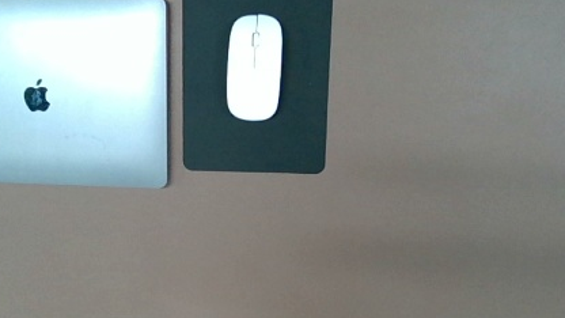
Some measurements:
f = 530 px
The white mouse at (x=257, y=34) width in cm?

Approx. 5.8 cm.

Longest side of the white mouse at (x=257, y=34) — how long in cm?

Approx. 11.2 cm.

